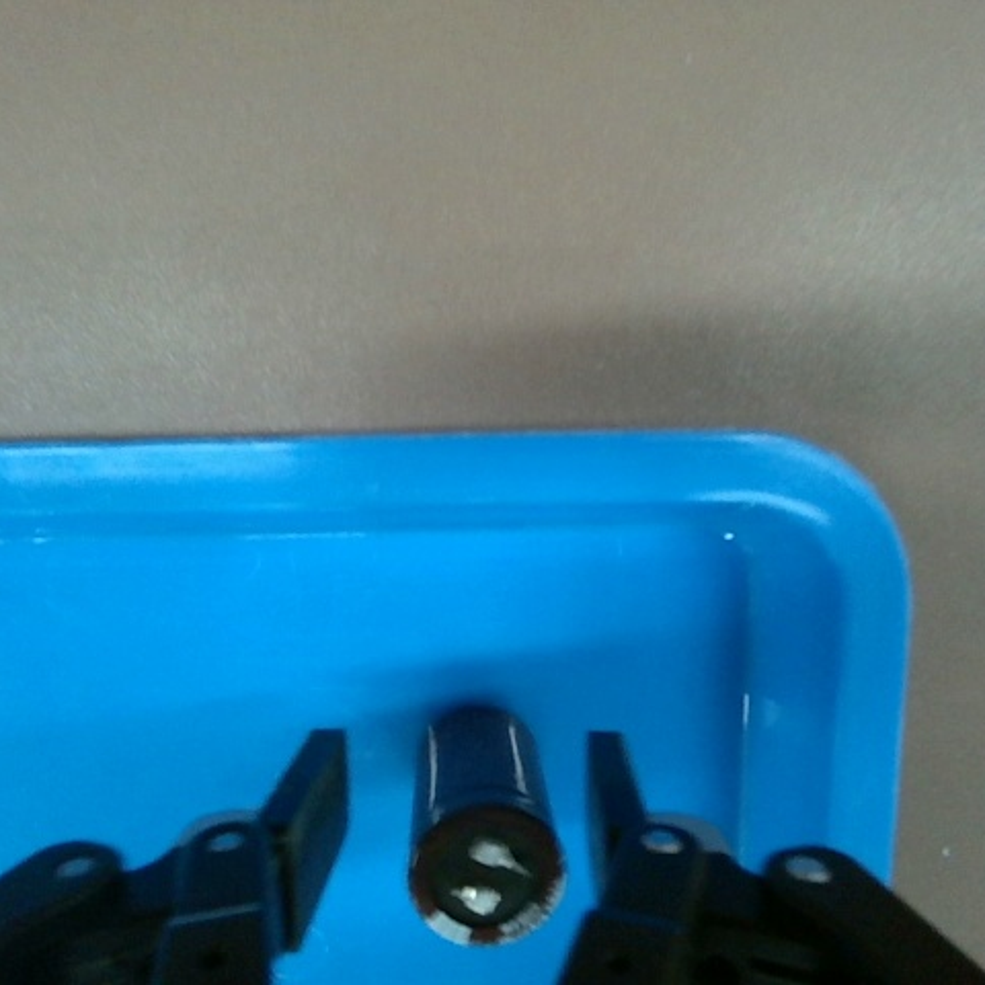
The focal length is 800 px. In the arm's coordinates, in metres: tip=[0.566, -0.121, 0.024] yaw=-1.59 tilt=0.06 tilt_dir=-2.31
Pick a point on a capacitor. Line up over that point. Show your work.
Capacitor: at (483, 828)
Spot straight below the gripper: (463, 802)
Gap right in the image ≈ 0.004 m
Gap up in the image ≈ 0.005 m (measured parallel to the ground, though from here the point appears below the landing spot)
Image right, in the arm's axes = (cos(yaw), sin(yaw)) = (cos(-1.59), sin(-1.59)) = (-0.019, -1.000)
Image up, in the arm's axes = (-sin(yaw), cos(yaw)) = (1.000, -0.019)
Move = gap right * image right + gap up * image up = 0.004 * (-0.019, -1.000) + 0.005 * (1.000, -0.019) = (0.005, -0.004) m
Target = tip + move = (0.566, -0.121) + (0.005, -0.004) = (0.571, -0.125) m
Distance to move = sqrt(0.005^2 + (-0.004)^2) = 0.006 m
Lined up to begin with (within 0.02 m)? 0.006 < 0.02, so yes
